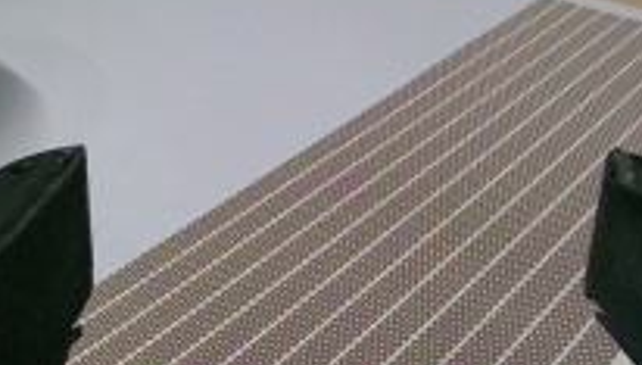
the point at [257, 32] camera range: 0.404 m
depth reading for the point at [238, 313]: 0.241 m
depth reading for the point at [241, 354]: 0.228 m
depth of the point at [269, 269]: 0.256 m
sensor-to-point at [241, 350] distance: 0.229 m
lens-to-point at [216, 357] distance: 0.227 m
camera depth of the point at [406, 332]: 0.232 m
the point at [269, 269]–the point at [238, 313] distance: 0.022 m
